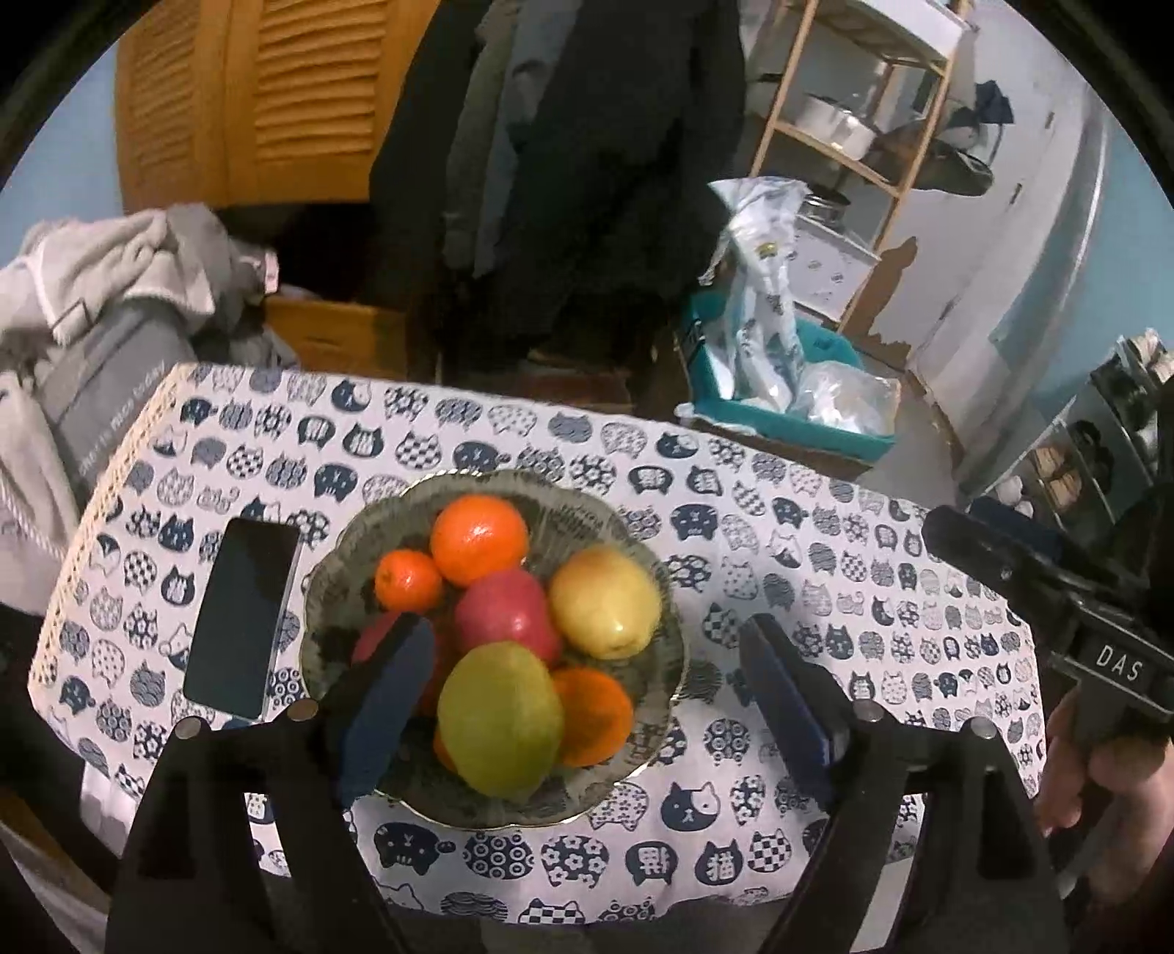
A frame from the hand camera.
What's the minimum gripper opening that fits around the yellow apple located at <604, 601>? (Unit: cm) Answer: The yellow apple located at <604, 601> is approximately 7.3 cm in width.
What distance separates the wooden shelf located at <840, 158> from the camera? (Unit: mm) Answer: The wooden shelf located at <840, 158> appears at a camera distance of 517 mm.
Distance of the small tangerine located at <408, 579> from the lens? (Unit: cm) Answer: The z-distance from the camera to the small tangerine located at <408, 579> is 27.6 cm.
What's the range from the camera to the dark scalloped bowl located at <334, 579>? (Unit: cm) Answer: The depth of the dark scalloped bowl located at <334, 579> is 29.4 cm.
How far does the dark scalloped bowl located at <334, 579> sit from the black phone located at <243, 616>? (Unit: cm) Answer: Taking depth into account, the black phone located at <243, 616> and the dark scalloped bowl located at <334, 579> are 8.3 cm apart.
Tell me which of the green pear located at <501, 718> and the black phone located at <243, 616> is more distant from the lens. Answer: Measured from the camera, the farther of the green pear located at <501, 718> and the black phone located at <243, 616> is the black phone.
